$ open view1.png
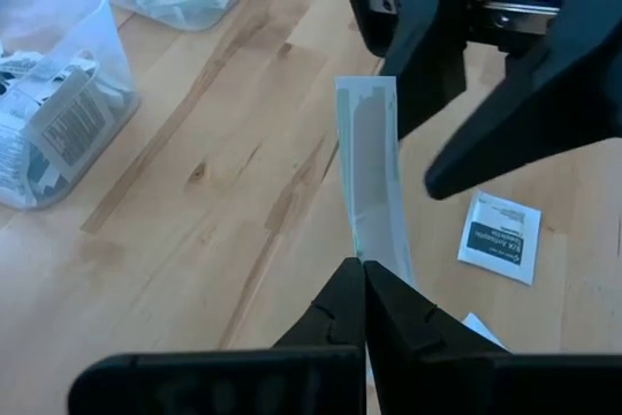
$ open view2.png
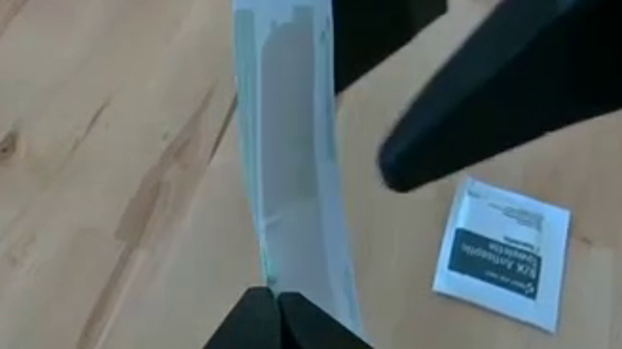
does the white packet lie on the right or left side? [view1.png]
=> right
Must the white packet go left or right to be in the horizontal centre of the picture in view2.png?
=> left
